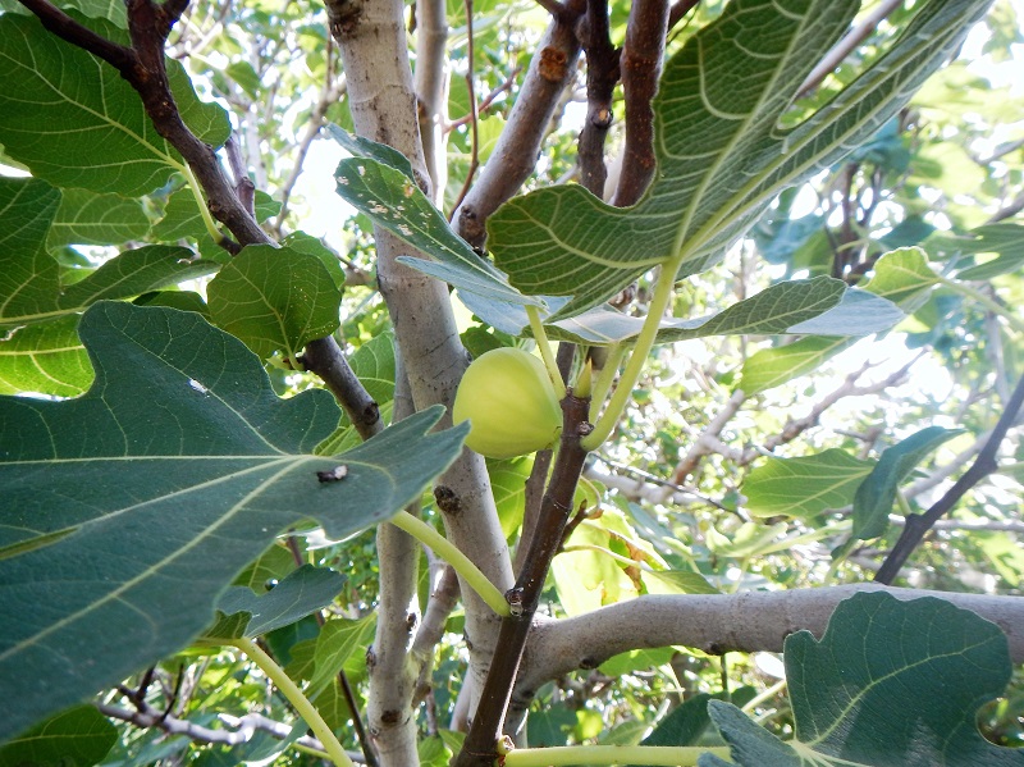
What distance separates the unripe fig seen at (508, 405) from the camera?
About 32.0 centimeters
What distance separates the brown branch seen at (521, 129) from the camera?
About 42.7 centimeters
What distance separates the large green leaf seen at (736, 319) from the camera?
About 32.8 centimeters
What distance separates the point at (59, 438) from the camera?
About 28.9 centimeters
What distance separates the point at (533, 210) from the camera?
About 27.8 centimeters
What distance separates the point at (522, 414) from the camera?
About 32.1 centimeters
